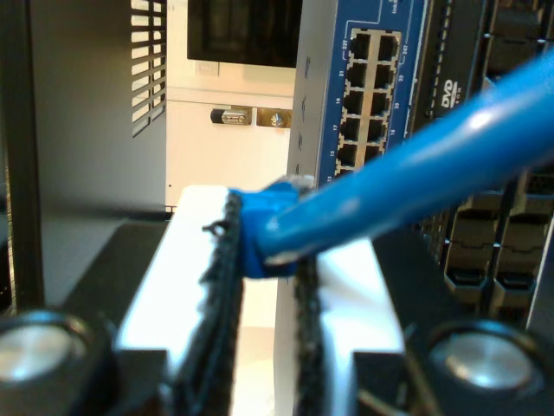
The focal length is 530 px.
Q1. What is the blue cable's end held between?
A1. The gripper's two fingers

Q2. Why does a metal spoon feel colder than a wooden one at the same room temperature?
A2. Metal conducts heat away from your hand faster than wood does.

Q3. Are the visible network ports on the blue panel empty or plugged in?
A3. Empty

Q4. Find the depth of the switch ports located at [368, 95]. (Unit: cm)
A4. 28.5 cm.

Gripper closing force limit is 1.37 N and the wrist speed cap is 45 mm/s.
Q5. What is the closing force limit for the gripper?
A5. 1.37 N

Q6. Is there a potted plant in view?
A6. No, there is no potted plant in view.

